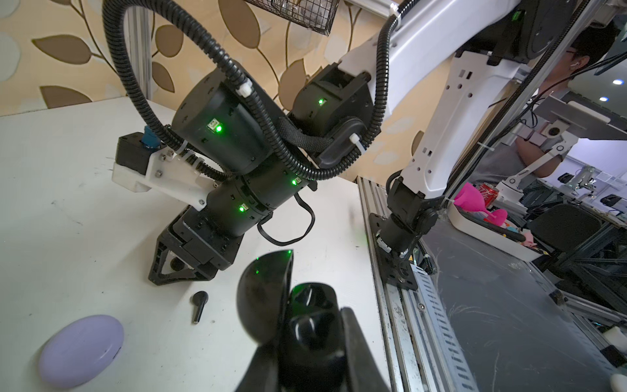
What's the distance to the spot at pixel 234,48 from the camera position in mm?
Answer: About 617 millimetres from the camera.
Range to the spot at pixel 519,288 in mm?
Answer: Close to 529 millimetres.
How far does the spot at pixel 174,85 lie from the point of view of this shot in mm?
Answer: It's about 680 millimetres away.
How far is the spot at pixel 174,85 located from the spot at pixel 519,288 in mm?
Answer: Roughly 1086 millimetres.
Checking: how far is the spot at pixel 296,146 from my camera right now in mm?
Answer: The depth is 184 millimetres.
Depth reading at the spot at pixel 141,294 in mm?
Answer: Around 243 millimetres.
